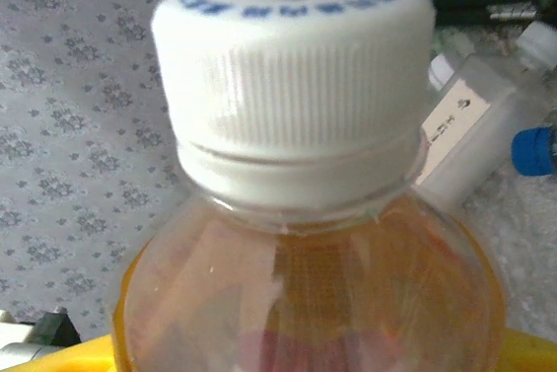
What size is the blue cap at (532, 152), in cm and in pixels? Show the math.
Physical size ≈ 2.9 cm
Opposite edges: (530, 129), (534, 175)
Apparent size = √((534 - 530)² + (175 - 129)²) = 46 px
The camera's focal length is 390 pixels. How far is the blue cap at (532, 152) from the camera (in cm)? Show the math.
Depth = focal length · physical size / apparent size = 390 · 2.9 / 46 = 24.6 cm
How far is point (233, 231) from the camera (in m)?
0.062
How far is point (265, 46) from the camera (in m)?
0.045
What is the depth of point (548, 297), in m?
0.255
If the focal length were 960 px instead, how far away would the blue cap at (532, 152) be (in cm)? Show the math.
Depth = focal length · physical size / apparent size = 960 · 2.9 / 46 = 60.5 cm
